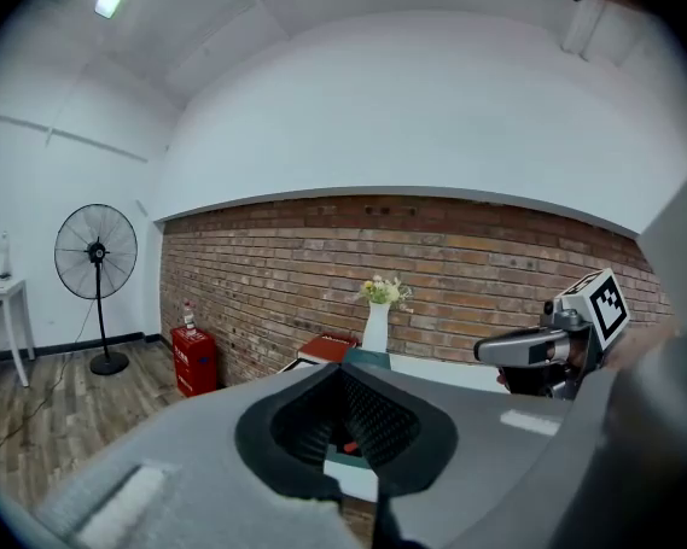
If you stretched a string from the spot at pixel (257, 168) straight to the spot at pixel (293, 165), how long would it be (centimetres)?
About 25.1 centimetres apart.
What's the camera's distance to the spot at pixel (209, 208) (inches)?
Somewhere near 41.4 inches.
